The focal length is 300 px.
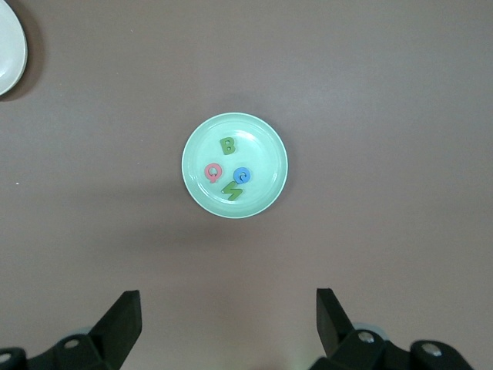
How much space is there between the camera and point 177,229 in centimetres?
60.6

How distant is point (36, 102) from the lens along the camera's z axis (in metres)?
0.57

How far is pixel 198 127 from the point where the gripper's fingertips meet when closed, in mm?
426

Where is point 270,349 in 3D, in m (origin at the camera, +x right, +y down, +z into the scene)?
(0.047, 0.355, 0.644)

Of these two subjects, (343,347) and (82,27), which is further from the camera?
(82,27)

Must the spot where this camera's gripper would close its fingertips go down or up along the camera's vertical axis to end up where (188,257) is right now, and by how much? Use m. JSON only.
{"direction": "down", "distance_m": 0.086}

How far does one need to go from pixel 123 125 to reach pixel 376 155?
492mm

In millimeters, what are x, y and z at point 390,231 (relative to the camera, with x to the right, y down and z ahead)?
(286, 91, 595)

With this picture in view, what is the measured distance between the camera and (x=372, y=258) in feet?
1.99

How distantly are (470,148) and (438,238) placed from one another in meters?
0.18

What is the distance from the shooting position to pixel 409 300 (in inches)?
24.31

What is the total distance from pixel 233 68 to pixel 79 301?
0.58 m

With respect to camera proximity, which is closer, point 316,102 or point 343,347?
point 343,347

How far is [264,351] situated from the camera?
0.65 meters

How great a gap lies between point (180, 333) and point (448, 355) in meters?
0.65

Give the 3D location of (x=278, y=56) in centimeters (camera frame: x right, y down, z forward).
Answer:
(5.6, -23.9, 54.8)

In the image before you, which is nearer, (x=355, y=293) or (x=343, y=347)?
(x=343, y=347)

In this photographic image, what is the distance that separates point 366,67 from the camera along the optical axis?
1.795 feet

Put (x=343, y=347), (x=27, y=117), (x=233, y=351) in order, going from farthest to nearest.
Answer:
(x=233, y=351) → (x=27, y=117) → (x=343, y=347)

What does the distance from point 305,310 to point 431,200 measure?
0.34 metres

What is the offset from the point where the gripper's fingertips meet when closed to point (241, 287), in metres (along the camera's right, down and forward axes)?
(-0.003, 0.151, 0.458)

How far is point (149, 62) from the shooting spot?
556 mm

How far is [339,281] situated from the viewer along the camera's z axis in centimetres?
61.5

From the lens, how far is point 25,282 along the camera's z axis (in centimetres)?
63.4

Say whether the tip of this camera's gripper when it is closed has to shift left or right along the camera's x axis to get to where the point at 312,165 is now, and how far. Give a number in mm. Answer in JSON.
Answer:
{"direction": "right", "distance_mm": 135}

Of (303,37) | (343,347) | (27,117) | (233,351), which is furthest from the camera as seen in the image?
(233,351)

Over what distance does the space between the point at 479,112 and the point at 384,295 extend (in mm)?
401
